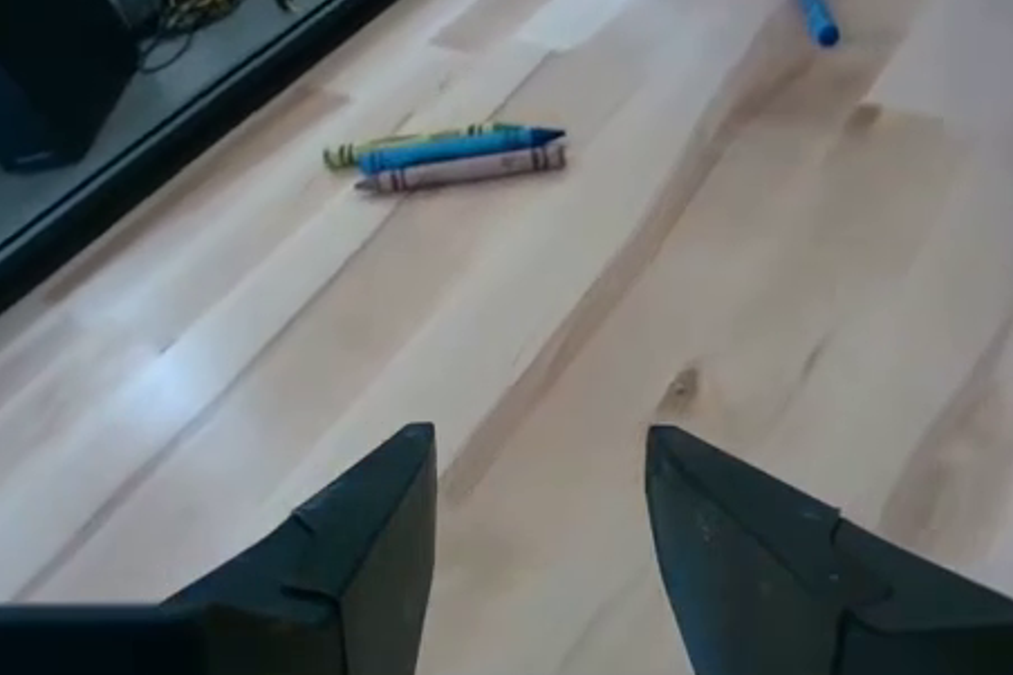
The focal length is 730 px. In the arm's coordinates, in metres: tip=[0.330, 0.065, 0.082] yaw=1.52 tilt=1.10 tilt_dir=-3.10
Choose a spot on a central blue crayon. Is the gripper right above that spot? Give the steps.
Central blue crayon: pixel (512, 140)
Going straight down, the gripper lands at: (591, 661)
Error right in the image ≈ -0.011 m
Error up in the image ≈ 0.208 m
Image right, in the arm's axes = (cos(yaw), sin(yaw)) = (cos(1.52), sin(1.52)) = (0.051, 0.999)
Image up, in the arm's axes = (-sin(yaw), cos(yaw)) = (-0.999, 0.051)
Move = error right × image right + error up × image up = -0.011 × (0.051, 0.999) + 0.208 × (-0.999, 0.051) = (-0.208, 0.000) m
Goal = tip + move = (0.330, 0.065) + (-0.208, 0.000) = (0.122, 0.065) m
Distance to move = √((-0.208)² + 0.000²) = 0.208 m
Lined up (within 0.02 m)? 0.208 ≥ 0.02, so no
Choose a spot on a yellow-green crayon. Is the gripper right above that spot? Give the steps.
Yellow-green crayon: pixel (339, 155)
Going straight down, the gripper lands at: (591, 661)
Error right in the image ≈ -0.091 m
Error up in the image ≈ 0.225 m
Image right, in the arm's axes = (cos(yaw), sin(yaw)) = (cos(1.52), sin(1.52)) = (0.051, 0.999)
Image up, in the arm's axes = (-sin(yaw), cos(yaw)) = (-0.999, 0.051)
Move = error right × image right + error up × image up = -0.091 × (0.051, 0.999) + 0.225 × (-0.999, 0.051) = (-0.229, -0.079) m
Goal = tip + move = (0.330, 0.065) + (-0.229, -0.079) = (0.101, -0.014) m
Distance to move = √((-0.229)² + (-0.079)²) = 0.242 m
Lined up (within 0.02 m)? 0.242 ≥ 0.02, so no
